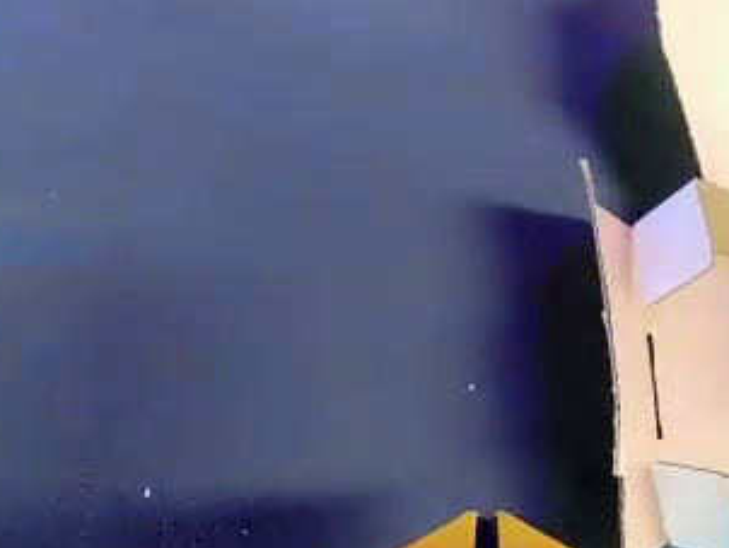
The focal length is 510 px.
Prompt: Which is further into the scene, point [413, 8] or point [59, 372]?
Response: Point [413, 8]

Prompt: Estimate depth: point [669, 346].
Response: 7.5 inches

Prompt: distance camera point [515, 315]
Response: 6.6 inches

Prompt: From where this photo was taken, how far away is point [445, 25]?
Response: 7.5 inches

